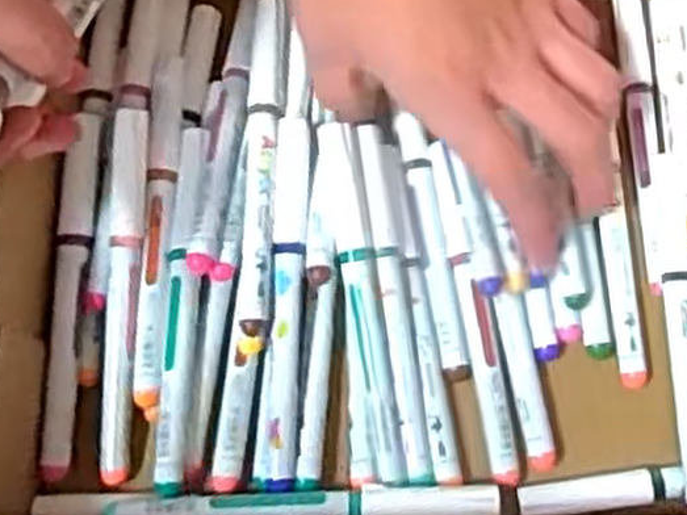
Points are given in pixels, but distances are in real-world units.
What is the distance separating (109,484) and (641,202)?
0.740 ft

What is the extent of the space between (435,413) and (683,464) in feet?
0.300

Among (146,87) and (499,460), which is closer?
(499,460)

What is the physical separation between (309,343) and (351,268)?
3.2cm

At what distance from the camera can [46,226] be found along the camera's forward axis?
0.407 meters

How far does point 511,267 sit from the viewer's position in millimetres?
385

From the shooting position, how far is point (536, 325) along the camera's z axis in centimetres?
39.7

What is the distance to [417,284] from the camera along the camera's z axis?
403 mm

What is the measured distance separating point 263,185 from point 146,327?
0.219 feet

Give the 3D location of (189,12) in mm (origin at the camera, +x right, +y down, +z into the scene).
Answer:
(-63, -102, 446)

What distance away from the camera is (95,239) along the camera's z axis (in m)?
0.407

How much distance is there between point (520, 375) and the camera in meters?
0.391

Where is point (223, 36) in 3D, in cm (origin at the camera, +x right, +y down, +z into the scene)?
(-4.9, -9.2, 44.1)

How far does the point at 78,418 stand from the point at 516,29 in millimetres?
209

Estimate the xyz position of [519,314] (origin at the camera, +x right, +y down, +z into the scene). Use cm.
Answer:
(6.7, 2.2, 39.6)

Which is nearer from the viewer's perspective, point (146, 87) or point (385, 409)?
point (385, 409)

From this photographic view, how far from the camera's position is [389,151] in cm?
41.4

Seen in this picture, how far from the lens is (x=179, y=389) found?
389 millimetres

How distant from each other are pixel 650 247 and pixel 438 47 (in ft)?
0.411

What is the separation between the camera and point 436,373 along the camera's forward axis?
393mm
